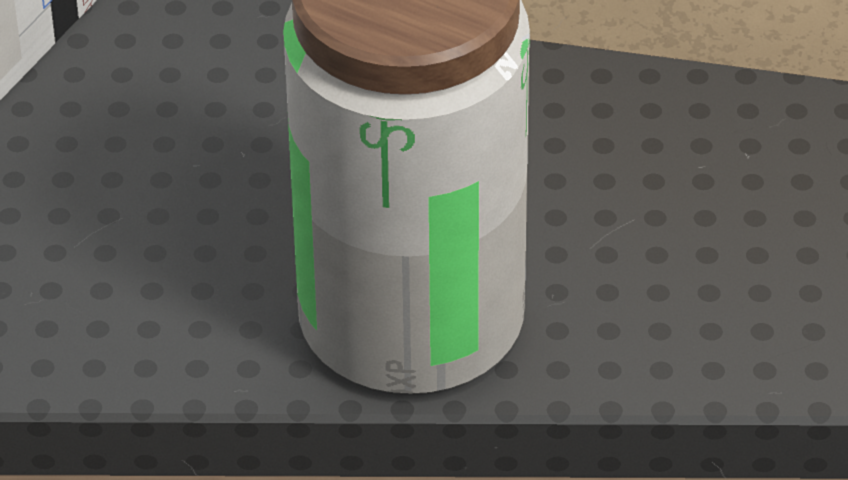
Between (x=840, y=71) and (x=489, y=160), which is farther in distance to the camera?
(x=840, y=71)

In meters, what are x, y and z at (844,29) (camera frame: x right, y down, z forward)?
(0.136, -0.068, 1.188)

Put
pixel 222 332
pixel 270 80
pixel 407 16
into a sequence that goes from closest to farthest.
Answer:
pixel 407 16, pixel 222 332, pixel 270 80

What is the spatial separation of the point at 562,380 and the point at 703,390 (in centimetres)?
4.3

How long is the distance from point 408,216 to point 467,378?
0.261ft

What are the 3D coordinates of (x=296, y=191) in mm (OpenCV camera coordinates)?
(-37, -14, 1076)

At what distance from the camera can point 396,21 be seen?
3.341 feet

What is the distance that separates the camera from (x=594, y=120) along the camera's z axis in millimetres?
1194

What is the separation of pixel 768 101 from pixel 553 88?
0.070 metres

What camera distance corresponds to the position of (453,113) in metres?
1.023

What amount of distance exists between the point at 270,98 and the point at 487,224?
158 mm

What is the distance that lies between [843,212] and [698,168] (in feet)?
0.161

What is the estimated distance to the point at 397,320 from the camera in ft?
3.558

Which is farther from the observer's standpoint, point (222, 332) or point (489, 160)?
point (222, 332)

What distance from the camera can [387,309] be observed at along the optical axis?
1.081 m

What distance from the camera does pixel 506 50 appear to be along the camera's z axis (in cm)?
102.8

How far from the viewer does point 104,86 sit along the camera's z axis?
1206 mm

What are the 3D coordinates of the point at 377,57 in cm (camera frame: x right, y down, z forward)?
(-1.3, -5.0, 101.0)

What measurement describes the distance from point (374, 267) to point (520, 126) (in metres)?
0.060

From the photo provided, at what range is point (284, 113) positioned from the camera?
1197 millimetres

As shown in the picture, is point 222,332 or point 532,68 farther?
point 532,68

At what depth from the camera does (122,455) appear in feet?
3.690

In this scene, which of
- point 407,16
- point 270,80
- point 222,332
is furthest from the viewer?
point 270,80
